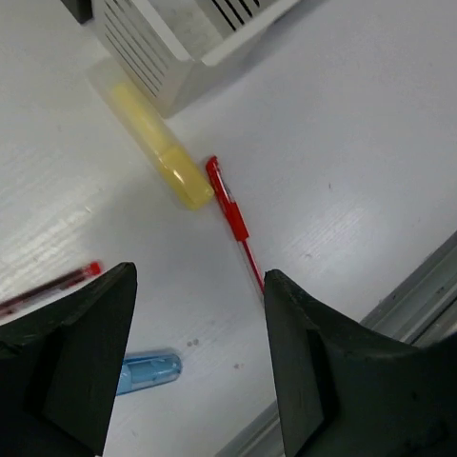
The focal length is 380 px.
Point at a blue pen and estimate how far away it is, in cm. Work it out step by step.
Pixel: (152, 368)
Edge pixels: (142, 354), (150, 386)
Apparent size = sqrt((150 - 142)^2 + (386 - 354)^2) = 33 px
Real size ≈ 2.3 cm
Depth = focal length * real size / apparent size = 380 * 2.3 / 33 = 26.5 cm
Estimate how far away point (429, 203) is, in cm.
33.1
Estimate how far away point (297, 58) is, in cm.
29.3
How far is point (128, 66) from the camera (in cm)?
24.5
